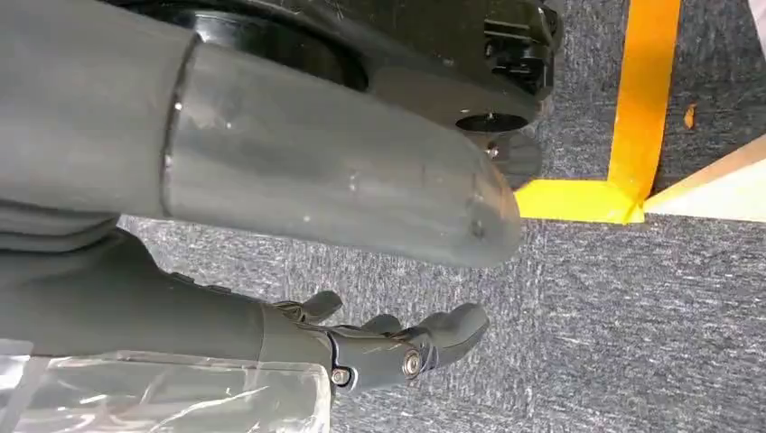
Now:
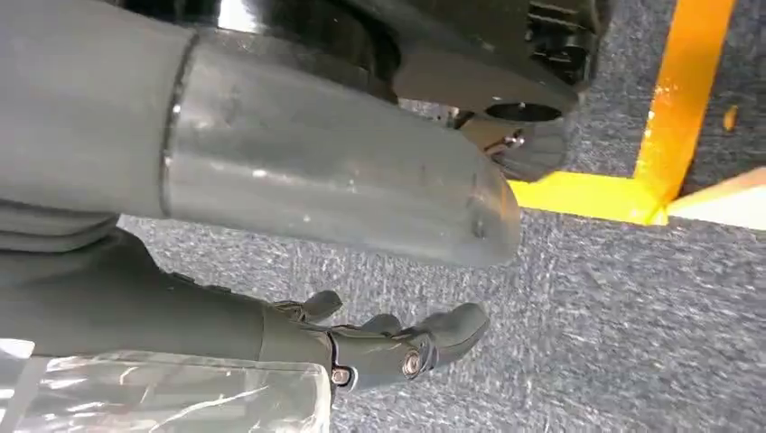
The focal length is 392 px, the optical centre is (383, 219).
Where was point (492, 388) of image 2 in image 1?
[494, 399]
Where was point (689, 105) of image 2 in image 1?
[651, 107]
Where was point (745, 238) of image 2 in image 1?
[718, 229]
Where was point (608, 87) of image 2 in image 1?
[574, 95]
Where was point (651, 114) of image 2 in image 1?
[617, 118]
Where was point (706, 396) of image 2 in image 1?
[702, 387]
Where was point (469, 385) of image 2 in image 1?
[470, 399]
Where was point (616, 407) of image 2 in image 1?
[617, 406]
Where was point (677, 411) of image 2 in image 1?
[675, 405]
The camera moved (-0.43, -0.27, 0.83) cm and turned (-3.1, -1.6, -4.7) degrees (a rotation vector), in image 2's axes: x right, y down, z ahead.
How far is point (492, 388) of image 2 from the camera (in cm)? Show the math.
Same point in image 1: (494, 399)
Lens distortion: small
Without the rotation = (494, 399) rotated by (3.1, 1.6, 4.7) degrees = (489, 384)
Shift in y = 384 − 388 = -4 px, too small to triangulate
Depth by eye ≈ 63.3 cm
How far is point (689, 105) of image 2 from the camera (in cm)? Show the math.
Same point in image 1: (651, 107)
Lens distortion: small
Without the rotation = (651, 107) rotated by (3.1, 1.6, 4.7) degrees = (681, 105)
Shift in x = 681 − 689 = -8 px, too small to triangulate
Depth by eye ≈ 52.4 cm
